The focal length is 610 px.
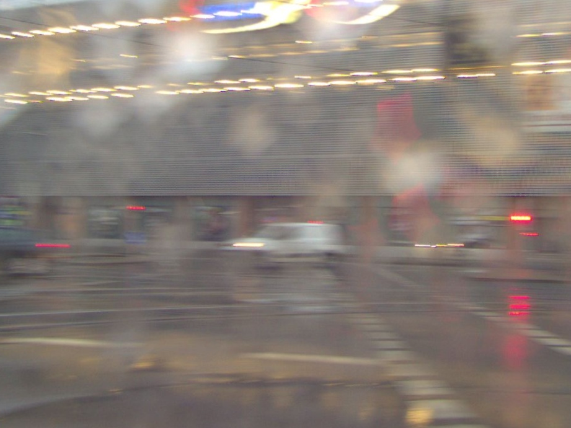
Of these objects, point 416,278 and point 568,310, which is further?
point 416,278

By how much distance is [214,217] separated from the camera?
5219 cm

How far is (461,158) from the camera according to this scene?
46257 millimetres

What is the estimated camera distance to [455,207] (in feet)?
154

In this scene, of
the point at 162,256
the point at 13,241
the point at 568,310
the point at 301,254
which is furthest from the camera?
the point at 162,256

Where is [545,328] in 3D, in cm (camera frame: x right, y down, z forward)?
(383, 162, 906)

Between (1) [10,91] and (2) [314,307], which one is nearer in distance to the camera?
(2) [314,307]

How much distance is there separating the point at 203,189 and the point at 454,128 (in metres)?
20.7

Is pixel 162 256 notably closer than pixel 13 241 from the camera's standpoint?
No

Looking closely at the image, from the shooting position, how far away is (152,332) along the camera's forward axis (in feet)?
86.6

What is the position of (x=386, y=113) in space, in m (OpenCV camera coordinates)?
(7.78, -7.50, 47.68)

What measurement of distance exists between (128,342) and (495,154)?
102 feet

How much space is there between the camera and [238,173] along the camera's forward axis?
5098 cm

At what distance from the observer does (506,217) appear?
150 feet

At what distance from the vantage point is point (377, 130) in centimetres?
4796

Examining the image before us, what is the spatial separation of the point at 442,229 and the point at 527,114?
998cm

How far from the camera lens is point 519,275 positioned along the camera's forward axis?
67.7ft

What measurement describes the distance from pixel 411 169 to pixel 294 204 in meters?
13.4

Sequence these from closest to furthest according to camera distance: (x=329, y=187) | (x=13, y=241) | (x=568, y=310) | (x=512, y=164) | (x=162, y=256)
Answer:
(x=568, y=310) < (x=13, y=241) < (x=162, y=256) < (x=512, y=164) < (x=329, y=187)

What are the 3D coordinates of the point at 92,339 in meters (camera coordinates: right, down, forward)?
(-8.21, 5.12, 25.63)

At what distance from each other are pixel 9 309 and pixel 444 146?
40972 mm

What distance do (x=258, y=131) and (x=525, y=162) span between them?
67.4 ft

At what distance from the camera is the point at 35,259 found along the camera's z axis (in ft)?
59.8
